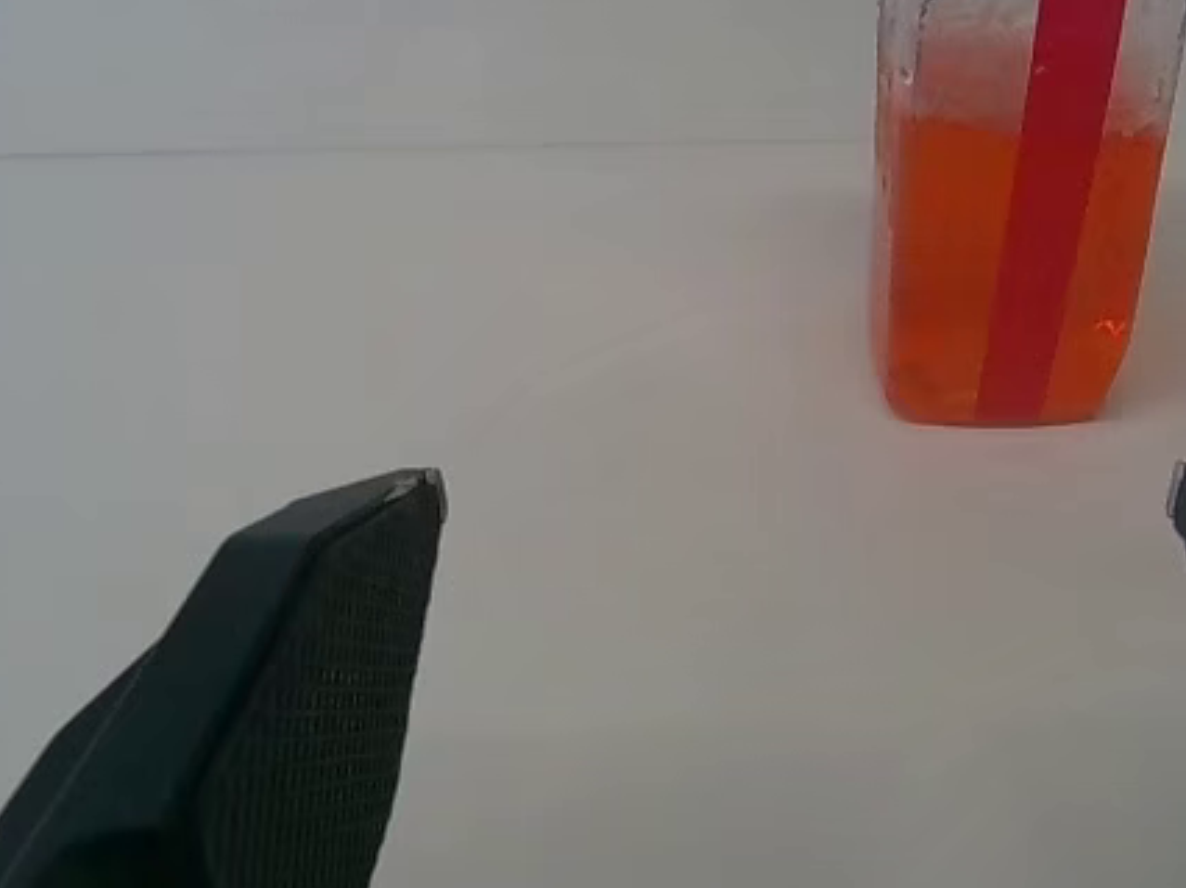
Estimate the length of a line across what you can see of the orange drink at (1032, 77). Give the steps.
Actual size ≈ 4.4 cm
Edge pixels: (879, 74), (1176, 80)
Apparent size = √((1176 − 879)² + (80 − 74)²) = 297 px
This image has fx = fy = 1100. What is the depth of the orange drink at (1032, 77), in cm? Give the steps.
Distance from the camera = focal length × actual size ÷ apparent size = 1100 × 4.4 ÷ 297 = 16.3 cm
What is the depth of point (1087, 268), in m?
0.18
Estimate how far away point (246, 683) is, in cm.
6.4
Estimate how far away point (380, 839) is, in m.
0.08
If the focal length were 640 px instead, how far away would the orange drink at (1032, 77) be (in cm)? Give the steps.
Distance from the camera = focal length × actual size ÷ apparent size = 640 × 4.4 ÷ 297 = 9.5 cm
